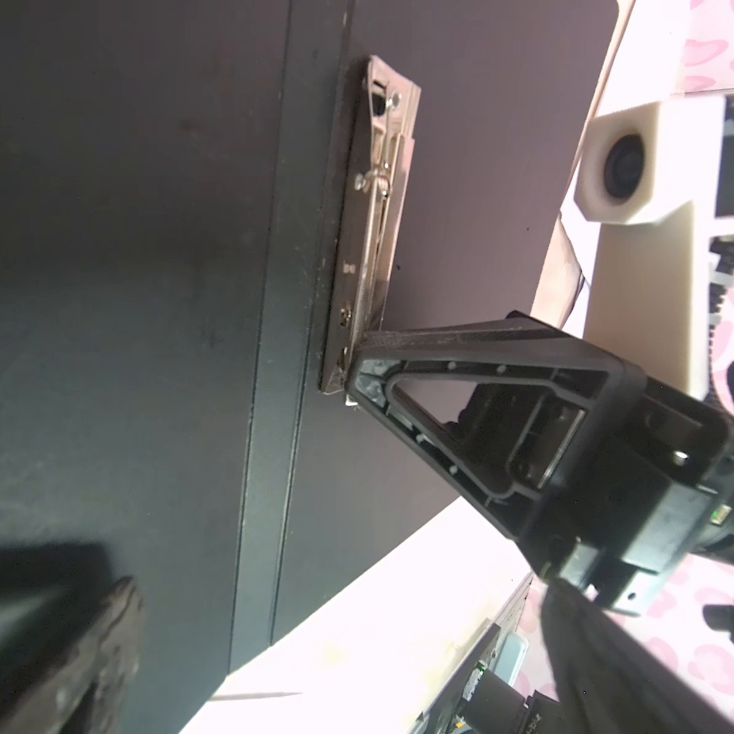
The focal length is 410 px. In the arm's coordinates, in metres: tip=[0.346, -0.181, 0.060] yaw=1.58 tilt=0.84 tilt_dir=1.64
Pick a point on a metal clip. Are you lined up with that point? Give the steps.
Metal clip: at (383, 128)
Spot straight below the gripper: (212, 499)
Gap right in the picture: about 0.068 m
Gap up in the picture: about 0.096 m
Picture right, in the arm's axes = (cos(yaw), sin(yaw)) = (cos(1.58), sin(1.58)) = (-0.009, 1.000)
Picture up, in the arm's axes = (-sin(yaw), cos(yaw)) = (-1.000, -0.009)
Move = gap right * picture right + gap up * picture up = 0.068 * (-0.009, 1.000) + 0.096 * (-1.000, -0.009) = (-0.097, 0.067) m
Goal = tip + move = (0.346, -0.181) + (-0.097, 0.067) = (0.249, -0.114) m
Length of the move = sqrt((-0.097)^2 + 0.067^2) = 0.118 m
Lined up (within 0.02 m)? 0.118 >= 0.02, so no
